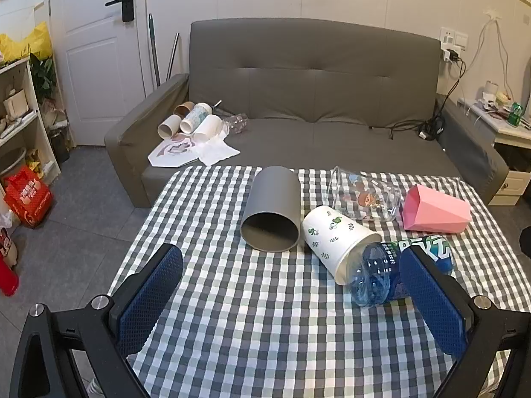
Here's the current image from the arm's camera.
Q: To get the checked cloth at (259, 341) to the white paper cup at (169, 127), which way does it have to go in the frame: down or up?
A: up
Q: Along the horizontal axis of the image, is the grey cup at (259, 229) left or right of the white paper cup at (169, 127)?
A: right
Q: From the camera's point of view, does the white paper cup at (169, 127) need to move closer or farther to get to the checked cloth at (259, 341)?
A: closer
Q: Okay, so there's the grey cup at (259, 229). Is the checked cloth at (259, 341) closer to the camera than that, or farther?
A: closer
